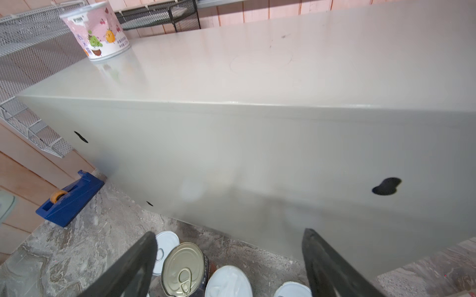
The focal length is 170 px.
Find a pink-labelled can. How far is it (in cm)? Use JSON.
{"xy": [93, 24], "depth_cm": 25.1}
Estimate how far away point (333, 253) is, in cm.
7.2
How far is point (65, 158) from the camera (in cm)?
61.6
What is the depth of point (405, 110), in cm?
8.9
